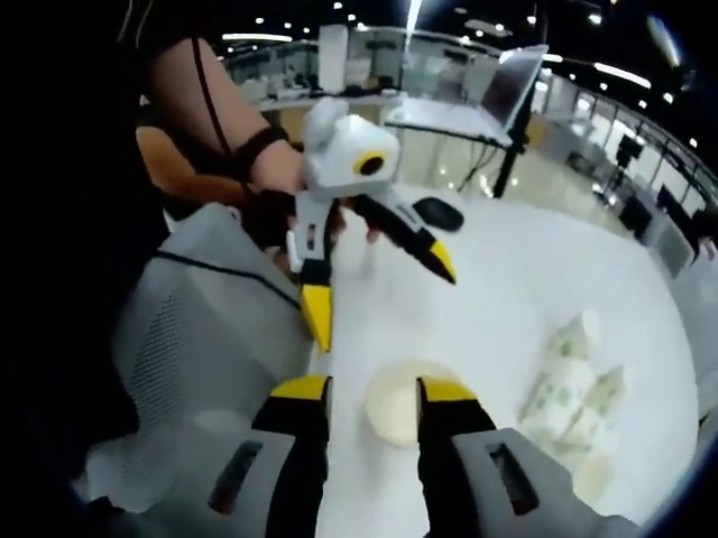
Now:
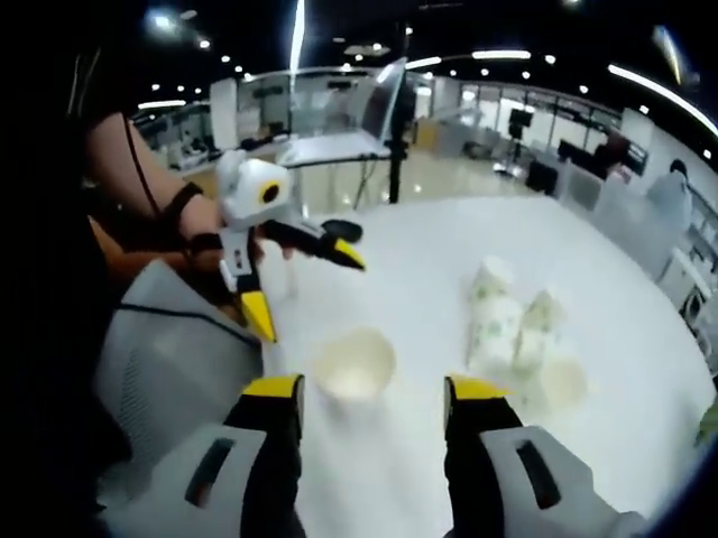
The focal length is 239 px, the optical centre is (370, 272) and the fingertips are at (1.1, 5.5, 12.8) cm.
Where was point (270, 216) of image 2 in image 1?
[363, 191]
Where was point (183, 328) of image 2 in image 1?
[233, 286]
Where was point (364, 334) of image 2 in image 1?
[427, 368]
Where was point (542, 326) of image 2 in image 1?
[600, 406]
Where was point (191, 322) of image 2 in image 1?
[243, 281]
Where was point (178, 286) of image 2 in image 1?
[237, 237]
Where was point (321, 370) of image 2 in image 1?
[371, 394]
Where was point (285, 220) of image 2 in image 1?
[380, 198]
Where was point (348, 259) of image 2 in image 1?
[439, 266]
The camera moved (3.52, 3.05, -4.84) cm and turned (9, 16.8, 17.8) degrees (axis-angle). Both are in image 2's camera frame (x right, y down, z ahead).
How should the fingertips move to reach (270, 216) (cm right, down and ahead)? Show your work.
Match in image 1: (363, 191)
Lens distortion: small
With the camera's turn undone = (363, 191) rotated by (-9, -16.8, -17.8) degrees = (273, 244)
Shift in y = 244 − 216 = 28 px
Pixels from centre = 244 − 272 = -28 px
Depth = (focal length × move down − pixels from centre × move ahead) ÷ shift = (239 × 3.05 − (-28) × (-4.84)) ÷ 28 = (728.95 − 135.52) ÷ 28 = 593.43 ÷ 28 = 21.2 cm
Right of the camera ≈ -9.6 cm
Down from the camera ≈ -5.4 cm
Offset = (right, down, depth) − fingertips = (-9.6, -5.4, 21.2) − (1.1, 5.5, 12.8) = (-10.7, -10.9, 8.4) cm
If I closed now, would that point be between the fingertips? no
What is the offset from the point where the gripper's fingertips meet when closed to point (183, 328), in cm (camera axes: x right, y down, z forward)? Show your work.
Match in image 1: (233, 286)
Lens distortion: too large to triangulate
Depth by eye ≈ 19.9 cm
Right of the camera ≈ -20.7 cm
Down from the camera ≈ 6.2 cm
Offset = (right, down, depth) − fingertips = (-20.7, 6.2, 19.9) − (1.1, 5.5, 12.8) = (-21.8, 0.7, 7.1) cm
If I closed now, would that point be between the fingertips? no
